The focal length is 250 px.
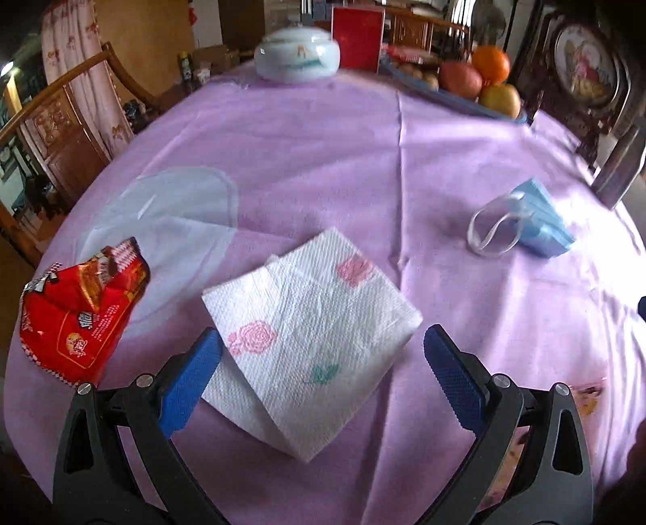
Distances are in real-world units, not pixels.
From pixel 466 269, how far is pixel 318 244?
9.5 cm

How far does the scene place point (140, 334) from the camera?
0.11 metres

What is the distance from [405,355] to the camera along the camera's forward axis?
0.11 m

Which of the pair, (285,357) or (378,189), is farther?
(378,189)

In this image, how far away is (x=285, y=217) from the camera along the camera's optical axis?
0.516 feet

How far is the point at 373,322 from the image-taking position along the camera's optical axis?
118mm

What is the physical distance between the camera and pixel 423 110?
0.893 feet

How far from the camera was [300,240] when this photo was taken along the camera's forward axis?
0.15m

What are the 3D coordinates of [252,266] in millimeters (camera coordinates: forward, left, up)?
(137, 40, -5)

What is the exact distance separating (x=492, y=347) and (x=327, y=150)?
7.59 inches

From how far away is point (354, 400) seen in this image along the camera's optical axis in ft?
0.33

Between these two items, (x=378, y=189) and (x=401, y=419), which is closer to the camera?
(x=401, y=419)

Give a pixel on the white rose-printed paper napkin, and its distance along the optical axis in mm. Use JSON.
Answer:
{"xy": [311, 335], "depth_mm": 115}

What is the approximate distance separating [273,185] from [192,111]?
21.7cm

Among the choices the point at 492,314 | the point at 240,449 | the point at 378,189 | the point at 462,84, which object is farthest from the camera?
the point at 462,84

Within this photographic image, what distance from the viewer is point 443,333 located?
98 mm

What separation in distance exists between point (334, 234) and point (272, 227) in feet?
0.13

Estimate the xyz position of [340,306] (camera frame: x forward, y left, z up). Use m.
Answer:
(0.122, -0.009, -0.024)

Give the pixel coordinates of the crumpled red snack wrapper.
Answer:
(81,315)
